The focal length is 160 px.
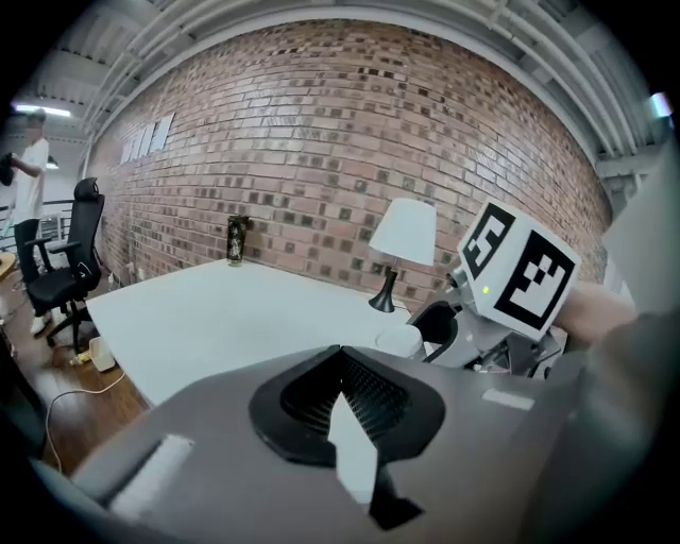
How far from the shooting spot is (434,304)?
0.177m

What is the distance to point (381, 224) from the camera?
48.1 centimetres

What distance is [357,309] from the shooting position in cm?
51.1

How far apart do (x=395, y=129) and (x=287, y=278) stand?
0.770 metres

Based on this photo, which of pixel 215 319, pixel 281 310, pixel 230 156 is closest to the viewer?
pixel 215 319

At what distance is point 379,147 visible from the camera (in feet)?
1.794

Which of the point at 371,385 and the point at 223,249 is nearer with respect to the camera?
the point at 371,385

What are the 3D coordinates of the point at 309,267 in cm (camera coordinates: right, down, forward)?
(-12.8, -1.2, 67.8)

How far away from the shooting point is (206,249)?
71.1 centimetres

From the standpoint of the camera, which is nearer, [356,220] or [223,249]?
[356,220]

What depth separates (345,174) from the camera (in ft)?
1.920

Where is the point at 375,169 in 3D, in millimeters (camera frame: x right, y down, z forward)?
(143, -401, 570)

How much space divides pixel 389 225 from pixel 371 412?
1.490 feet

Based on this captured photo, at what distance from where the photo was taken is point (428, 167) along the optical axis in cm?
54.5

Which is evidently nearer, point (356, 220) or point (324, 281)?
point (356, 220)

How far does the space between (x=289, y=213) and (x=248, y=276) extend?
1.010ft

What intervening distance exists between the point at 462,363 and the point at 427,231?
0.409 meters

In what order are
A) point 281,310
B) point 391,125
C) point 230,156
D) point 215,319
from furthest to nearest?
point 230,156, point 391,125, point 281,310, point 215,319

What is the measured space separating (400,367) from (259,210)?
0.757 metres

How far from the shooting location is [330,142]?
56.0cm

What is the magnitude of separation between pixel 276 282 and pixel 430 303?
1.678 ft

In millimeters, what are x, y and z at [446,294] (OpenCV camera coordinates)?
(125, 29, 166)

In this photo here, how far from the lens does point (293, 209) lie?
0.632m
